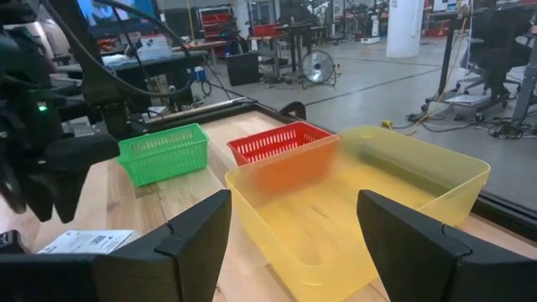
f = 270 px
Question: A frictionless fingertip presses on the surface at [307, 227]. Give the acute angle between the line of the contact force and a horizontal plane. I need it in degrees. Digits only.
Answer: 89

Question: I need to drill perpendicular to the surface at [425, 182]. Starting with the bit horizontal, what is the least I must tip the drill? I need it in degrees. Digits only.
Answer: 16

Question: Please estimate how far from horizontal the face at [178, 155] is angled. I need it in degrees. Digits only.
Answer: 84

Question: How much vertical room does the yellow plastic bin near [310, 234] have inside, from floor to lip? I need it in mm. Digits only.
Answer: 66

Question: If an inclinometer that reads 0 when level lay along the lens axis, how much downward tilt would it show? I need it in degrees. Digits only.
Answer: 26

